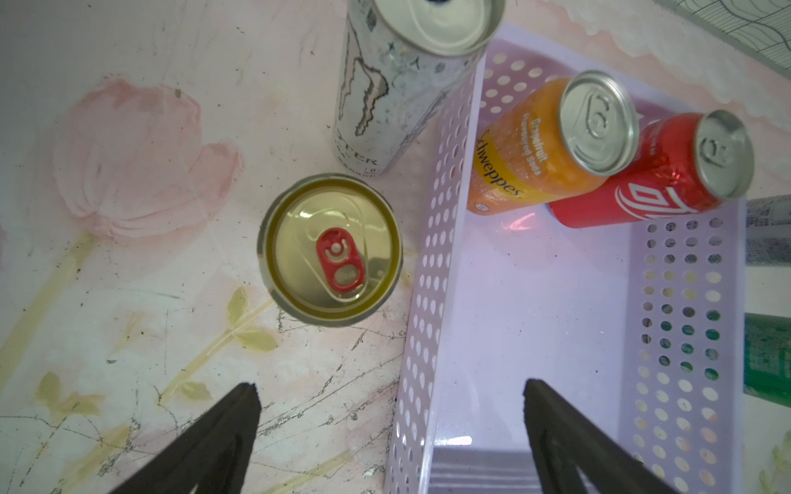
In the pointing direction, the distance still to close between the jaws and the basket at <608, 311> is 6 in.
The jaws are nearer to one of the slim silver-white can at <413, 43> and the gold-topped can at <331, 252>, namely the gold-topped can.
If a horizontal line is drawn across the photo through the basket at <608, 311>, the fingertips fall below it.
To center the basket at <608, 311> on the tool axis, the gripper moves 9 in right and 4 in down.
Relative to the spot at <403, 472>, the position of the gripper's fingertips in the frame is higher.
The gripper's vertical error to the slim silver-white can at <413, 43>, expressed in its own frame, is 4 in up.
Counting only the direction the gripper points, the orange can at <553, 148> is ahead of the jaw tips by 4 in.
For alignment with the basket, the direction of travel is right.
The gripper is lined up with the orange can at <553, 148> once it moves 3 in right and 2 in up.
